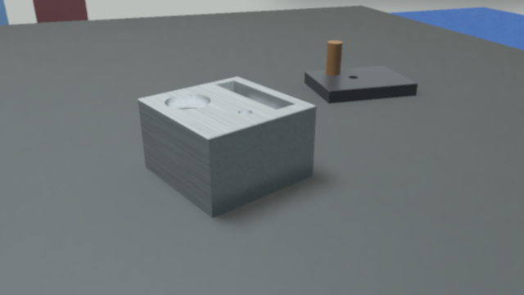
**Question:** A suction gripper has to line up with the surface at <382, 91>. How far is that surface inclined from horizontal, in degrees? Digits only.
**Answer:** 89

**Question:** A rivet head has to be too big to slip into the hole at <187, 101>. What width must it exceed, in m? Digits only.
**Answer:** 0.029

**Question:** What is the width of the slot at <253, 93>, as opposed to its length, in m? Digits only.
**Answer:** 0.016

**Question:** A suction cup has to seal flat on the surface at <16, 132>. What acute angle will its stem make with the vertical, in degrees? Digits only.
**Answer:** 0

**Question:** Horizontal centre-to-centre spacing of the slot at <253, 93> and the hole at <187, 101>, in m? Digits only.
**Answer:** 0.044

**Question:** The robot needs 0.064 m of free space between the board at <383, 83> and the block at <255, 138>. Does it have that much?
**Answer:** Yes

